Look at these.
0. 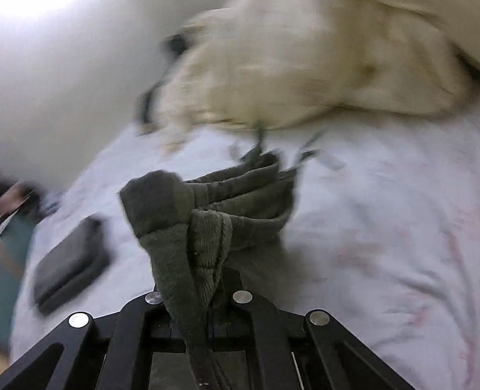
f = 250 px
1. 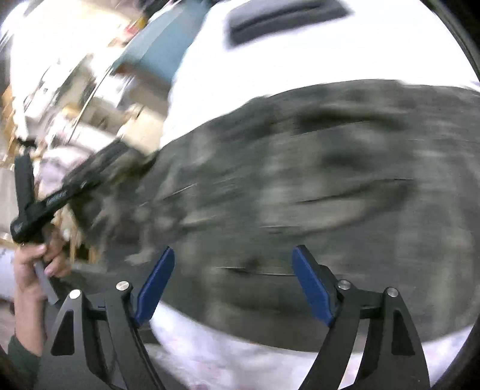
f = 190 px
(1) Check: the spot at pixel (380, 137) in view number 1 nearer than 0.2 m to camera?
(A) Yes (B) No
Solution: A
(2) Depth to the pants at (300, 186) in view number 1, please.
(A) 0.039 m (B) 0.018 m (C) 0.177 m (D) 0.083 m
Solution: C
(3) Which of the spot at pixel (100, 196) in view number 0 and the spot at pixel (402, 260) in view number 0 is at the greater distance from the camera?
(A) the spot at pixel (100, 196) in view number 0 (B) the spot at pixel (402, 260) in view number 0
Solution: A
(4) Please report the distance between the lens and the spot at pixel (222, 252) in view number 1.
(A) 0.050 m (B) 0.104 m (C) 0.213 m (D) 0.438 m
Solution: C
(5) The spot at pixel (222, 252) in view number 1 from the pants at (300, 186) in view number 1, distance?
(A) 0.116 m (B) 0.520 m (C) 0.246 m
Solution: A
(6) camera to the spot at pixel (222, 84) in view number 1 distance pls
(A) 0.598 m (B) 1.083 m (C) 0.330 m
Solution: C
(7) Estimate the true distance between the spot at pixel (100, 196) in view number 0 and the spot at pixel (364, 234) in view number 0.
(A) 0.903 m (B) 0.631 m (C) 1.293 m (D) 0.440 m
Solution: A
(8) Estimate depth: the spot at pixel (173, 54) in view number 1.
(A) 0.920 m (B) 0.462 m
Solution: B
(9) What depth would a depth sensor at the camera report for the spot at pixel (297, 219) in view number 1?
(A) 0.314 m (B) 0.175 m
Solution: B
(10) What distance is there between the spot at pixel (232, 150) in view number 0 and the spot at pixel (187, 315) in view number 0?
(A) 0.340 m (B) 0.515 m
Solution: B
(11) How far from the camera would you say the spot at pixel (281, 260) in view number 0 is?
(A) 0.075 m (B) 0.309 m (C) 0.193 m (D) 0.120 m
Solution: B
